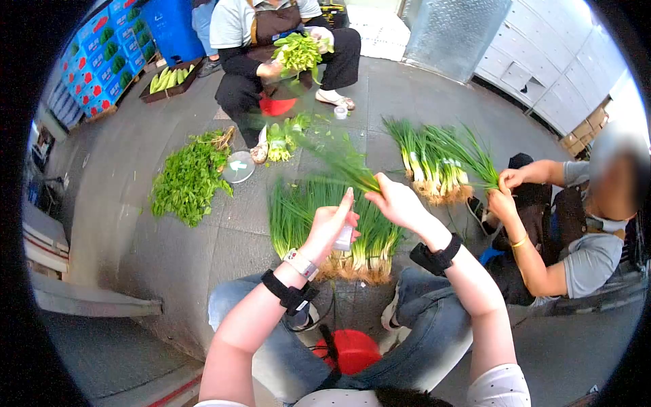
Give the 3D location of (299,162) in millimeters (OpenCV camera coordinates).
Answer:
(-193, -213, 939)

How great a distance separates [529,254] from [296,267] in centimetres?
57.0

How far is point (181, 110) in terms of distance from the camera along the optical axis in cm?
105.1

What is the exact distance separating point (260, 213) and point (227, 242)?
0.659 ft

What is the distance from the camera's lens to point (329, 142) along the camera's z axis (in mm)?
1008

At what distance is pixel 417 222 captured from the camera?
1.040ft

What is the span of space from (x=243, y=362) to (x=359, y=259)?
0.557 metres

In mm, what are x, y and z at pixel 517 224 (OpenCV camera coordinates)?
(474, 43, 406)

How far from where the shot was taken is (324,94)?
3.464 ft

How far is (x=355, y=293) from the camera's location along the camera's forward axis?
0.773 m

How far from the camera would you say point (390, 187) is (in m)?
0.347

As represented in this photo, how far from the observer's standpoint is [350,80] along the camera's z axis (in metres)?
0.939

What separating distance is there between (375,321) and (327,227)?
617 mm

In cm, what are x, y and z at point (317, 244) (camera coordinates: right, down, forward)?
(-3.5, 5.5, 31.3)

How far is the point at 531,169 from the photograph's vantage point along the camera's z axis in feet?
1.612

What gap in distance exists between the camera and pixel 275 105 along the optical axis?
87.1 centimetres

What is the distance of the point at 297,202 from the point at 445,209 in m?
0.703
